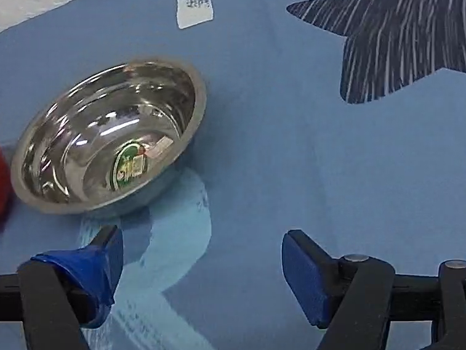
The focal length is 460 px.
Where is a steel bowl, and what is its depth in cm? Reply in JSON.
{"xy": [103, 151], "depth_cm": 34.1}
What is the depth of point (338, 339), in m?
0.066
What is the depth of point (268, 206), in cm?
26.7
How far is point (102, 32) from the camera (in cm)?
52.3
